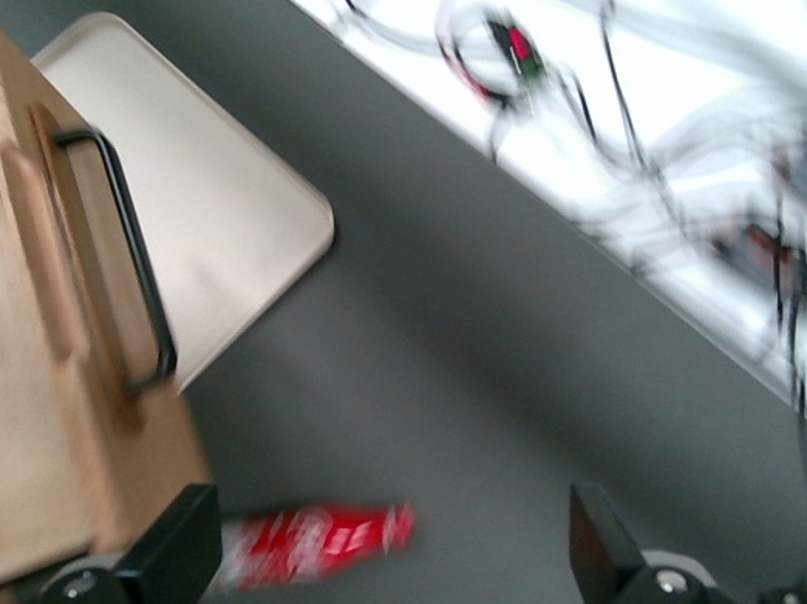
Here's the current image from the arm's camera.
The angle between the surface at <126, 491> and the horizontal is 81°.
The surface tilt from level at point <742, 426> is 0°.
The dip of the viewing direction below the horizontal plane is 80°.
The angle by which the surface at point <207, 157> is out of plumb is 89°.
